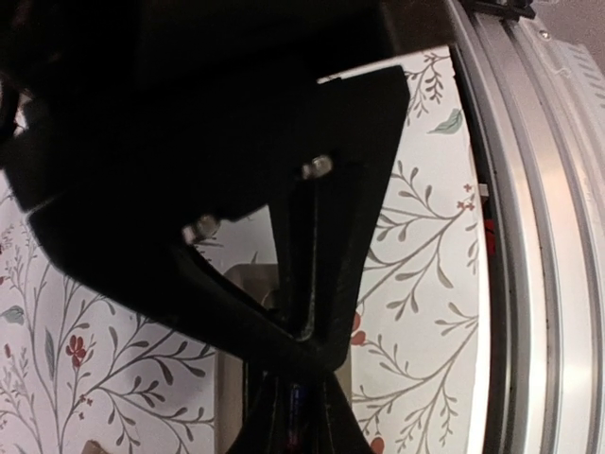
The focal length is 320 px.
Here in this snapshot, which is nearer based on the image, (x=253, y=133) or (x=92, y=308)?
(x=253, y=133)

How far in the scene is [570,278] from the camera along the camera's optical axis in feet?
0.37

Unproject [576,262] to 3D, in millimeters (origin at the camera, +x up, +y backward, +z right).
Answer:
(-19, -116, 134)

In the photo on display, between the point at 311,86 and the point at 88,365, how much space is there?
0.523ft

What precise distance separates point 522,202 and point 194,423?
0.590 feet

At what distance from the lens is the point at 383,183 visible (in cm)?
6.4

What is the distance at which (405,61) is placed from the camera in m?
0.18

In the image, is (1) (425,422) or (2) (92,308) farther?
(2) (92,308)

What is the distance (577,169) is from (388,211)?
4.73 inches

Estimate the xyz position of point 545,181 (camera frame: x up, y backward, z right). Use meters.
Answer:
(0.022, -0.135, 0.129)

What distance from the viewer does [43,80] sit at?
0.03m

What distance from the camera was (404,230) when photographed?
135 mm

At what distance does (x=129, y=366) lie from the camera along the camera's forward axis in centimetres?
12.3

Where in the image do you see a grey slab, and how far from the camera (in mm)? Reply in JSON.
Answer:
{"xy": [253, 278], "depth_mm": 111}

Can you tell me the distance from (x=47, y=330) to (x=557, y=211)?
0.908 feet

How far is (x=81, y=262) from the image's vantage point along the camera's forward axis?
0.04 metres

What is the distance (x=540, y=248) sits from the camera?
4.86 inches

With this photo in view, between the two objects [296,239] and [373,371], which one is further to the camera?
[373,371]
